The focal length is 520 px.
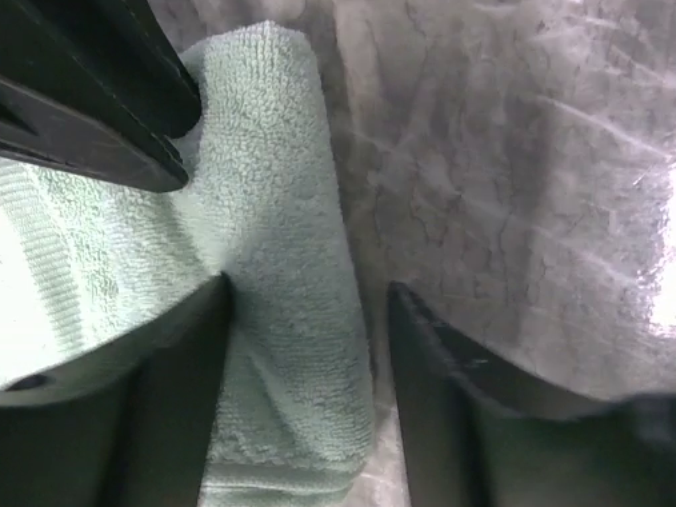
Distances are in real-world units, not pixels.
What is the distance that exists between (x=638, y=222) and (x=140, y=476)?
0.12 m

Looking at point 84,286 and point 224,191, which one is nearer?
point 224,191

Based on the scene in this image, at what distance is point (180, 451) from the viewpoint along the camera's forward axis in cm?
9.8

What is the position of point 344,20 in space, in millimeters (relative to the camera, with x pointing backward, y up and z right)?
(-137, 62, 2)

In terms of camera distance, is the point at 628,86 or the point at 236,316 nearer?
the point at 628,86

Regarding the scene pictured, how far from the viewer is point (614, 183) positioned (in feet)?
0.41

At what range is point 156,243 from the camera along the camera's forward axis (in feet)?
0.49

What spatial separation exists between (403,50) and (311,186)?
0.140ft

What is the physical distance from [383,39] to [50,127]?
3.28 inches

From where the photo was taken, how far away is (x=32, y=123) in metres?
0.11

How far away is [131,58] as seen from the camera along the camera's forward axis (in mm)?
126

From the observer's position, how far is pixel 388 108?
0.14 m

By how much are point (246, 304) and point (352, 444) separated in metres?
0.05

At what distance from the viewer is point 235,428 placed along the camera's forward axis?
14.8cm

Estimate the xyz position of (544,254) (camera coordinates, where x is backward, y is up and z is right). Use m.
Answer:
(-0.136, 0.000, 0.054)

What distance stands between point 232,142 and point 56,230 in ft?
0.24

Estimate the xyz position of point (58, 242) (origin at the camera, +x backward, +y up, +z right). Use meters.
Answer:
(-0.166, 0.004, -0.090)

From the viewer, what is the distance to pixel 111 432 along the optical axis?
0.223 feet

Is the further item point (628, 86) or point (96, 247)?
point (96, 247)

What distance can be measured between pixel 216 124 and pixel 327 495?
11.2 cm

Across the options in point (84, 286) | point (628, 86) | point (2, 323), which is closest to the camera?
point (628, 86)

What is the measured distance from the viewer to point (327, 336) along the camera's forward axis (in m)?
0.14

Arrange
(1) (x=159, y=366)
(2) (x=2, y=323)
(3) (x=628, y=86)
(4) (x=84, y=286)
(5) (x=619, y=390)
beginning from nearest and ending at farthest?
(1) (x=159, y=366) < (3) (x=628, y=86) < (5) (x=619, y=390) < (4) (x=84, y=286) < (2) (x=2, y=323)
